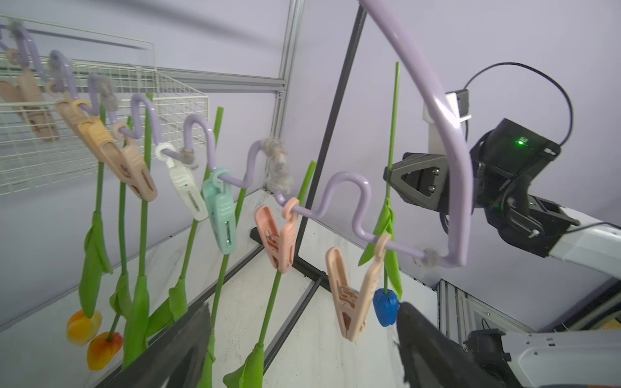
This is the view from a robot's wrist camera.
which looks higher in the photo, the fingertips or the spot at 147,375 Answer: In the photo, the fingertips appear higher than the spot at 147,375.
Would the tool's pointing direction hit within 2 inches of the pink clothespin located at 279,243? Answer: Yep
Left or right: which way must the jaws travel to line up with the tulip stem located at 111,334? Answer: Looks like left.
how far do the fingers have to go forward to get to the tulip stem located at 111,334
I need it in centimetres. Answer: That'd be 9.3 centimetres.
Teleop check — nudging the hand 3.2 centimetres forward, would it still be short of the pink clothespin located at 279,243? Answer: Yep
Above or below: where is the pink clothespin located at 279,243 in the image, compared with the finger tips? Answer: In the image, the pink clothespin located at 279,243 is above the finger tips.
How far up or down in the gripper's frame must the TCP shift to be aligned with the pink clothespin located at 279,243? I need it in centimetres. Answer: Move 2.1 centimetres down.
